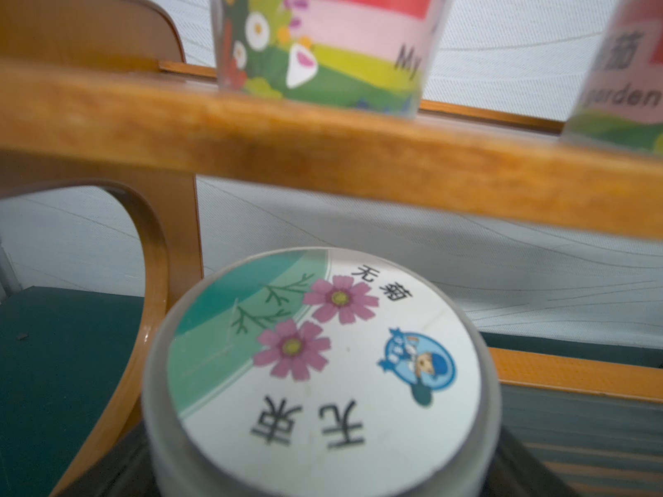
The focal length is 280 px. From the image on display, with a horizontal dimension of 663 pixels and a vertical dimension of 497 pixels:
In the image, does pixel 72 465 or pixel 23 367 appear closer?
pixel 72 465

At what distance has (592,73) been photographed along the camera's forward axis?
82 mm

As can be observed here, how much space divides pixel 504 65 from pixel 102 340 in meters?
0.536

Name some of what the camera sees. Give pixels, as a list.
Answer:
- top rail (315,141)

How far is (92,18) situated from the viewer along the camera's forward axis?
68 millimetres

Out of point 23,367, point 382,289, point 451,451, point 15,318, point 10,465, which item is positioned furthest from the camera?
point 15,318

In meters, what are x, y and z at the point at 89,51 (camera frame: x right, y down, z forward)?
(-0.063, -0.048, 0.068)

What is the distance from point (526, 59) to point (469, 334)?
0.336 metres

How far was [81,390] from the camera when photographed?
27.7 centimetres

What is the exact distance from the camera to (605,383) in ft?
0.592

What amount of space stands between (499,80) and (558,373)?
26.9cm

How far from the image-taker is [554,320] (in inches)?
18.55

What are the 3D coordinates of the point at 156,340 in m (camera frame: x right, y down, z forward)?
(-0.042, 0.020, 0.065)

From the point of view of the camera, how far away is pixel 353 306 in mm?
79

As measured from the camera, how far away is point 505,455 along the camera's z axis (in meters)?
0.068

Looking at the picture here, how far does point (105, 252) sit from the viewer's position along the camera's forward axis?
1.229 feet

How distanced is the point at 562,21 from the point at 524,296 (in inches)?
13.18

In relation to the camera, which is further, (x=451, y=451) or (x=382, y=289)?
(x=382, y=289)
